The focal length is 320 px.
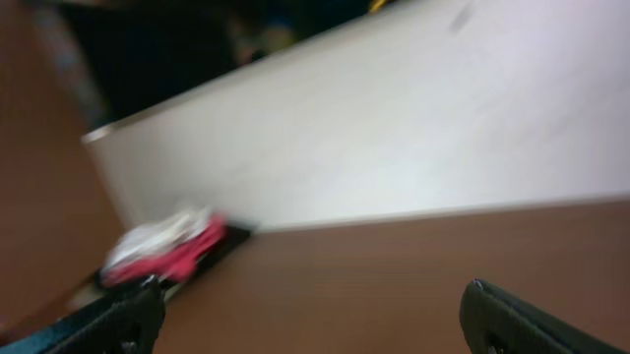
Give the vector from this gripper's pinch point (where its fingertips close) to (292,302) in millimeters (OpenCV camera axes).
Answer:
(-31, 168, 415)

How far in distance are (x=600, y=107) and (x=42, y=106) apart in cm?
126.0

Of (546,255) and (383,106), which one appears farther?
(383,106)

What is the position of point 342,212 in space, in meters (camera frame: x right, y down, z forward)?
(0.067, 0.083, 0.721)

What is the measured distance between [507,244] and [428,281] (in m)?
0.14

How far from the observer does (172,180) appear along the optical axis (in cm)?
91.0

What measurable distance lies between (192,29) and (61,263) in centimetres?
72.6

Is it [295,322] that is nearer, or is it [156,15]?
[295,322]

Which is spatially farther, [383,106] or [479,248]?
[383,106]

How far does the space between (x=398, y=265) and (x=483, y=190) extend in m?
0.22

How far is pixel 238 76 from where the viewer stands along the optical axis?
70.0 centimetres

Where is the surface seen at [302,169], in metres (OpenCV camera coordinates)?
(-0.021, -0.014, 0.720)

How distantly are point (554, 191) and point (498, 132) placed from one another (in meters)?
0.14

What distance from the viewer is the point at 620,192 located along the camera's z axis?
501mm

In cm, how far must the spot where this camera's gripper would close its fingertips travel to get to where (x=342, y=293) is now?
42.7

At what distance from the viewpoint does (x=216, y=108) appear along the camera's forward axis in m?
0.76

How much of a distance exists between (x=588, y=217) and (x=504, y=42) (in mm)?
294

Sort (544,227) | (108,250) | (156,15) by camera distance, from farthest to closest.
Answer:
1. (108,250)
2. (156,15)
3. (544,227)

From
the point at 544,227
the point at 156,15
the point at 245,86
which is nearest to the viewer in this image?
the point at 544,227

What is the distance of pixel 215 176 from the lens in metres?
0.83

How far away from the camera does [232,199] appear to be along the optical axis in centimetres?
84.0

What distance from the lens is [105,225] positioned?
0.99 meters

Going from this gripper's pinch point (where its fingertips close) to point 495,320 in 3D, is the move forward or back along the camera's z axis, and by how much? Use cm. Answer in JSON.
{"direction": "back", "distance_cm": 1.7}

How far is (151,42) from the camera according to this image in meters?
0.85

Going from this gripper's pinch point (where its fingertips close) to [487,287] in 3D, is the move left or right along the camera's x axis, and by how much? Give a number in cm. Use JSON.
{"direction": "right", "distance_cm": 4.7}

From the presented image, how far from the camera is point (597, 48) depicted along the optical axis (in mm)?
449

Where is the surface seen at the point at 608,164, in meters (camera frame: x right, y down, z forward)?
(0.463, -0.017, 0.494)
